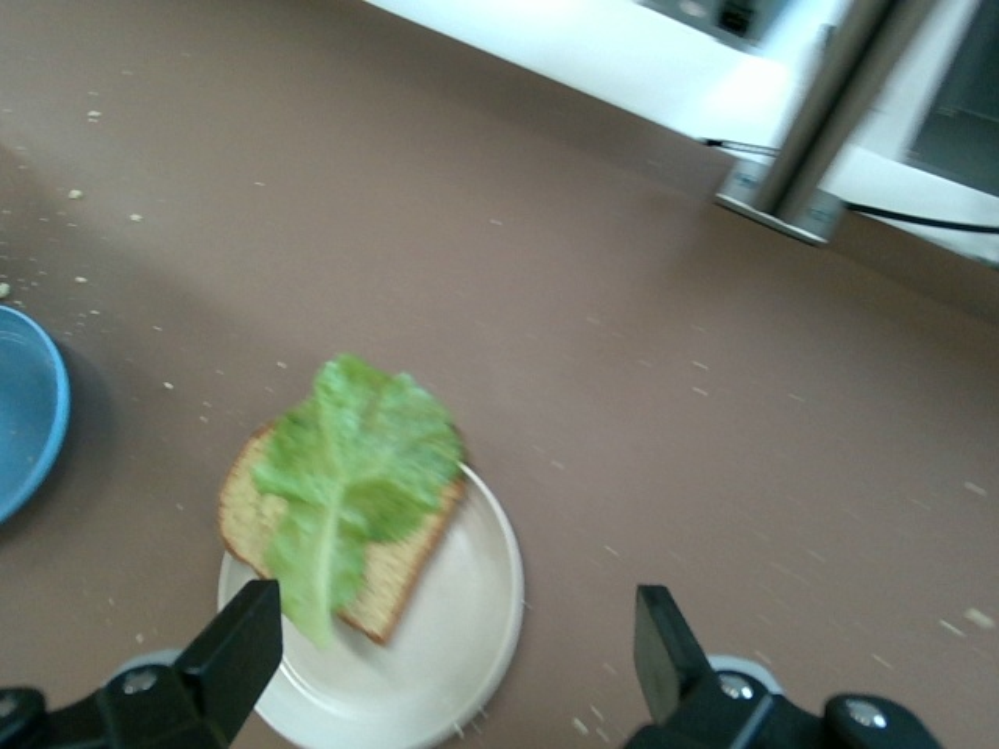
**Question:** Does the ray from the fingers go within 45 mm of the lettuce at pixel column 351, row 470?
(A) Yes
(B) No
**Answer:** B

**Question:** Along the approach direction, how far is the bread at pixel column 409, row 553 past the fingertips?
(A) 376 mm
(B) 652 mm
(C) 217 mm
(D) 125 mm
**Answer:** C

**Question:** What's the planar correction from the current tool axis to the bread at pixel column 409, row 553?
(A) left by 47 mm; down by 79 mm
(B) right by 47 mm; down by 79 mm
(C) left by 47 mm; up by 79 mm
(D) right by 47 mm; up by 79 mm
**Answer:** A

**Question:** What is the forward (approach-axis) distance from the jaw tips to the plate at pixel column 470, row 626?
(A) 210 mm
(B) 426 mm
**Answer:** A

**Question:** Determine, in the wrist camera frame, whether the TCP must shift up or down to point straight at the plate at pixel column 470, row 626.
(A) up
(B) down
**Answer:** B

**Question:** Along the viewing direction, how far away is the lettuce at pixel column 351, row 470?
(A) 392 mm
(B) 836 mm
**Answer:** A

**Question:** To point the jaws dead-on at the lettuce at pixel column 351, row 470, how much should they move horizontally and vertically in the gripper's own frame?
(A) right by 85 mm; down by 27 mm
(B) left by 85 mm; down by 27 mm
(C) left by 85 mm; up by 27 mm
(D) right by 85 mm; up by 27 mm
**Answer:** B

